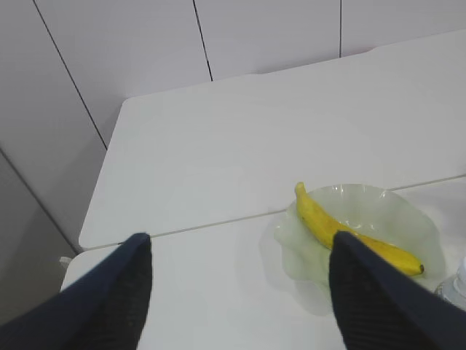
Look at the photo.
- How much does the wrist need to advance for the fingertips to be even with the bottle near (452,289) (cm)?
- 16.4 cm
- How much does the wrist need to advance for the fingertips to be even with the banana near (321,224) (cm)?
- 37.5 cm
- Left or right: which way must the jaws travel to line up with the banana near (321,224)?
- right
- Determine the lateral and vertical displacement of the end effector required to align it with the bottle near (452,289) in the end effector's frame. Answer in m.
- 0.195 m to the right, 0.151 m down
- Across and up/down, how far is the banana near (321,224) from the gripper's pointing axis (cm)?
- 12.9 cm to the right, 20.9 cm down
